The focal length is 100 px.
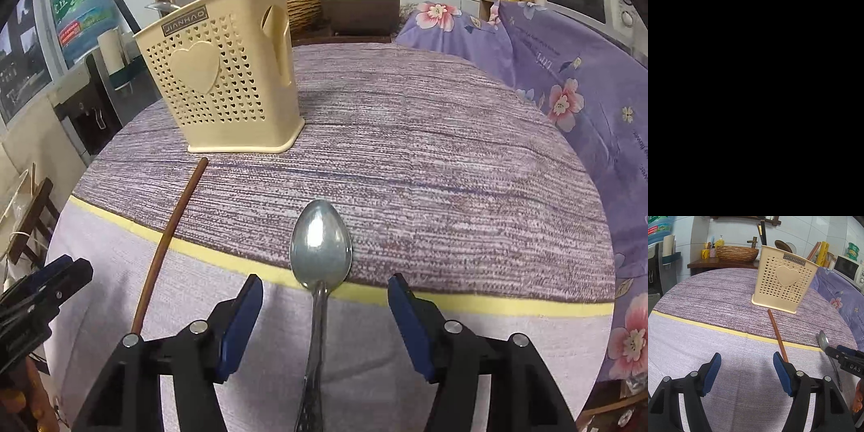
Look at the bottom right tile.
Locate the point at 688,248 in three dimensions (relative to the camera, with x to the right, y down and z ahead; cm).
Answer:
(-53.7, -64.1, 53.5)

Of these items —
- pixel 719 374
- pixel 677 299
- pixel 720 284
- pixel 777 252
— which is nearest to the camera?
pixel 719 374

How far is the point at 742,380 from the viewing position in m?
0.12

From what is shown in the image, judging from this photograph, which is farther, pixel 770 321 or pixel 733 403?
pixel 770 321

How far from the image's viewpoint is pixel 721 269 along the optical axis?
478 millimetres

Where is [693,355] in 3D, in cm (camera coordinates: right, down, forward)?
(-9.7, 4.9, 13.2)

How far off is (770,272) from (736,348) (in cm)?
17.4

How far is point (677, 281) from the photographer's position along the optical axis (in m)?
0.71

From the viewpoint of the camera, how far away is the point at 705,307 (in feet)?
0.72

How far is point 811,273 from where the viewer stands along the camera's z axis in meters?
0.19

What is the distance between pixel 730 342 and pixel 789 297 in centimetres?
18.4

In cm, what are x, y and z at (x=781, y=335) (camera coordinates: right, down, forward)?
(5.3, 2.3, 20.8)

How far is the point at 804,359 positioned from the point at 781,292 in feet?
0.54

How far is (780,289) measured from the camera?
0.24 meters

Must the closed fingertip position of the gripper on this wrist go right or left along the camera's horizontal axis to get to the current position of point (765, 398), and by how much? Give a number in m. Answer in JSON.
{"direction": "right", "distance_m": 0.027}

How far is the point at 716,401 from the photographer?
0.09m

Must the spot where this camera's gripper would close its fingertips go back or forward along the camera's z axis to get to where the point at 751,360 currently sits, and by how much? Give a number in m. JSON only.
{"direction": "forward", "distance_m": 0.023}

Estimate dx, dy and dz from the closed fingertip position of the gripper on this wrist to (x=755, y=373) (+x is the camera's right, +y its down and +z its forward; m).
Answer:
(0.011, 0.033, 0.008)

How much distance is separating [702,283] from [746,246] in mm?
945

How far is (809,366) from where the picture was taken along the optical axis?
0.16 meters

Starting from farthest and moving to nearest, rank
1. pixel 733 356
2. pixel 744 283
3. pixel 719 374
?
pixel 744 283
pixel 733 356
pixel 719 374

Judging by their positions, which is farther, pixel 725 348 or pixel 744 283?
pixel 744 283

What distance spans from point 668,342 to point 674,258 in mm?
753

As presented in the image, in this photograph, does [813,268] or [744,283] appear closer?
[813,268]

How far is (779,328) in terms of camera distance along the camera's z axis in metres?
0.22

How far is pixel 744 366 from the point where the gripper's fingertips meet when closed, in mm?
27

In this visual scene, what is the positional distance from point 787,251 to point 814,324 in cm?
21.2
